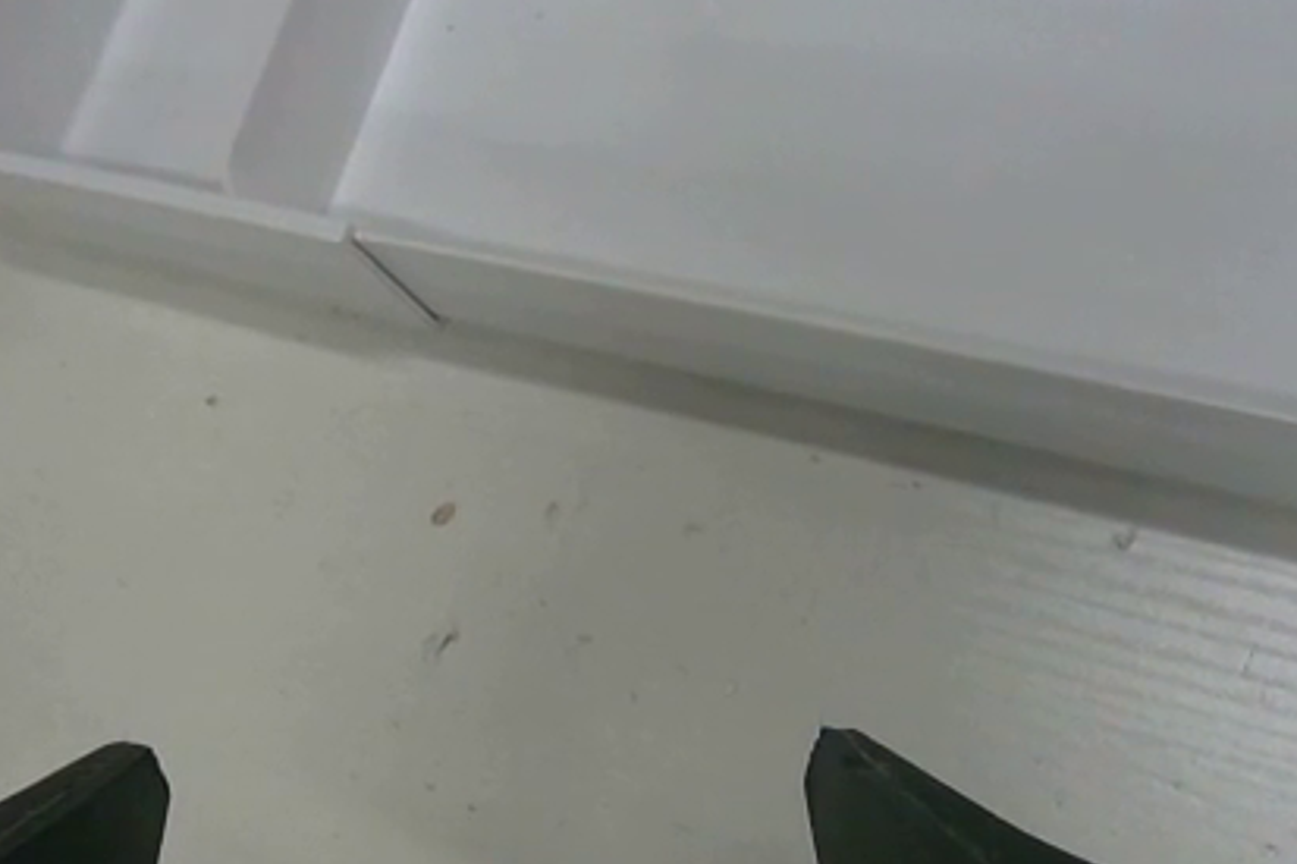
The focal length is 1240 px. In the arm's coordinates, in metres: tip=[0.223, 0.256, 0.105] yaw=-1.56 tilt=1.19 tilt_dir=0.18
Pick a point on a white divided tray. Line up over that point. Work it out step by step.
White divided tray: at (1107, 152)
Where the gripper would land: (683, 829)
Offset right in the image ≈ 0.086 m
Offset up in the image ≈ 0.115 m
Image right, in the arm's axes = (cos(yaw), sin(yaw)) = (cos(-1.56), sin(-1.56)) = (0.011, -1.000)
Image up, in the arm's axes = (-sin(yaw), cos(yaw)) = (1.000, 0.011)
Move = offset right × image right + offset up × image up = 0.086 × (0.011, -1.000) + 0.115 × (1.000, 0.011) = (0.116, -0.085) m
Target = tip + move = (0.223, 0.256) + (0.116, -0.085) = (0.339, 0.171) m
Length of the move = √(0.116² + (-0.085)²) = 0.144 m
Lined up before the move (within 0.02 m)? 0.144 ≥ 0.02, so no
